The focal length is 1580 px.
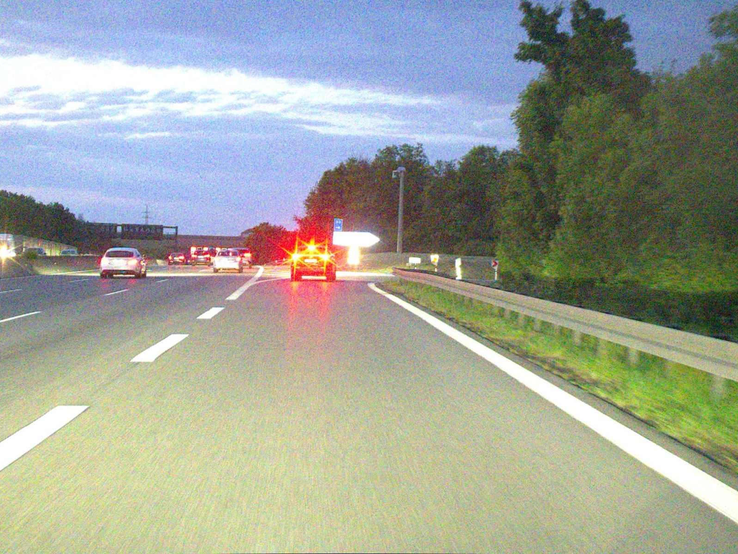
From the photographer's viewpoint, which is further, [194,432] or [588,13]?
[588,13]

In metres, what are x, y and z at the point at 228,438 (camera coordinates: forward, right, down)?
(12.35, -1.10, 1.26)

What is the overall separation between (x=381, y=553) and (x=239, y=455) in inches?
142

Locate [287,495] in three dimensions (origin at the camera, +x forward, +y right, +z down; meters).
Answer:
(9.61, -0.50, 1.32)

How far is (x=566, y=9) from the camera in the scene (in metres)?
44.6

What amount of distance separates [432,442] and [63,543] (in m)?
4.58

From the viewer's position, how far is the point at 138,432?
12735 mm

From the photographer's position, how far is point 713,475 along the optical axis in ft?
34.0

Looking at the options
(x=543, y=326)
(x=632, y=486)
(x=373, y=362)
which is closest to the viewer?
(x=632, y=486)

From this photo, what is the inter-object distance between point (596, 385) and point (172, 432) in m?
6.17

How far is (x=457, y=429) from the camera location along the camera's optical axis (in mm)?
13091

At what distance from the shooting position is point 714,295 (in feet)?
82.1

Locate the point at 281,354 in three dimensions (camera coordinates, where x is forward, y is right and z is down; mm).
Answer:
(21683, -1209, 1058)

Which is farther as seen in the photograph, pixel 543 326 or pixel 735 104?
pixel 735 104

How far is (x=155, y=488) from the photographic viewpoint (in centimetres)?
979

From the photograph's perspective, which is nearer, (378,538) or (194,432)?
(378,538)

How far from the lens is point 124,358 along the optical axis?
20.5 metres

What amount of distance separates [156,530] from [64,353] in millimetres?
13499

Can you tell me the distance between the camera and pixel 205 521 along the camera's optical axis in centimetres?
864

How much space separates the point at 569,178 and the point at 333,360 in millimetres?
23214

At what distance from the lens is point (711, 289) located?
24.9 metres

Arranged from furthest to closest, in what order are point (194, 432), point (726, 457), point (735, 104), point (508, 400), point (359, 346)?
point (735, 104)
point (359, 346)
point (508, 400)
point (194, 432)
point (726, 457)

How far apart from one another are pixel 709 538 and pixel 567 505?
46.2 inches
